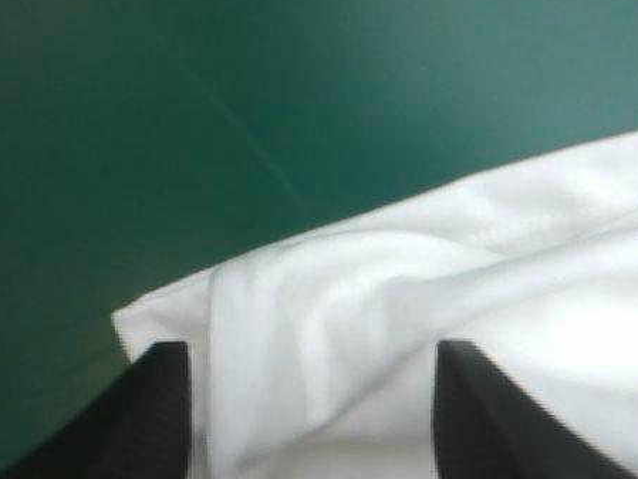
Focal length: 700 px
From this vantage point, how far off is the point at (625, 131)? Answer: 16.7 centimeters
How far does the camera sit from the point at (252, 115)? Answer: 18.1 centimeters
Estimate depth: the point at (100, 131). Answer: 18.8 centimeters
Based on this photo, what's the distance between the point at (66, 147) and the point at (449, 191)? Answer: 10.3 centimeters
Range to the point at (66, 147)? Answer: 19.0 centimeters
